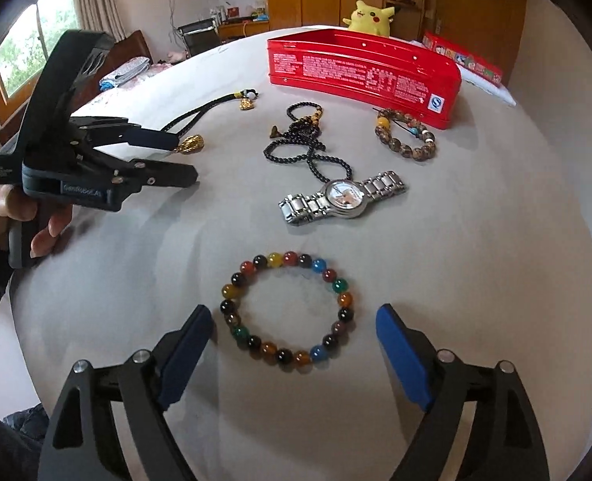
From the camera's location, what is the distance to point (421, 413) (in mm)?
81

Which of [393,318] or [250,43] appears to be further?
[250,43]

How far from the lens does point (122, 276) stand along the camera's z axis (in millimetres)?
124

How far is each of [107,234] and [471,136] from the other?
1.286ft

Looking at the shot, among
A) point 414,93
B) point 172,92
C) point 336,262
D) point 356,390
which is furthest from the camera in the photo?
point 172,92

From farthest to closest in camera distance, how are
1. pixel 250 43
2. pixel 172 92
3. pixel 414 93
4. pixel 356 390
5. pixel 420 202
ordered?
pixel 250 43
pixel 172 92
pixel 414 93
pixel 420 202
pixel 356 390

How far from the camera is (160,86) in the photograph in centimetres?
33.7

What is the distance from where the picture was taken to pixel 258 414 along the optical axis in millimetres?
86

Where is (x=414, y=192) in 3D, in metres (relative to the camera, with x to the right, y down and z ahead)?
(0.087, -0.036, 0.158)

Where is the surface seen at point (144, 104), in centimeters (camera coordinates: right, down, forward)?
(-25.0, -22.7, 28.8)

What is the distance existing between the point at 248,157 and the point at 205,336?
139 millimetres

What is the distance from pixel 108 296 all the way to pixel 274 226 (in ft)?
0.393

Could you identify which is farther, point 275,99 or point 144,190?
point 275,99

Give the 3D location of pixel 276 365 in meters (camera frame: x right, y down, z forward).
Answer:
(-0.009, 0.057, 0.099)

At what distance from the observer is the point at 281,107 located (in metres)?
0.231

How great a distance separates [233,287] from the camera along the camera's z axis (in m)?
0.118

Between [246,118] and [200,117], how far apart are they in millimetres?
61

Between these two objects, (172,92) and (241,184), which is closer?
(241,184)

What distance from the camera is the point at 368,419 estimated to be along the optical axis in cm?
8.3

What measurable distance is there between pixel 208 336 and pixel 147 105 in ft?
1.222

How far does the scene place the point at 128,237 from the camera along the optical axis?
0.141 metres

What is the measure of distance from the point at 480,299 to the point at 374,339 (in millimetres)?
77

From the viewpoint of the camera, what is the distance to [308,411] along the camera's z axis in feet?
0.284
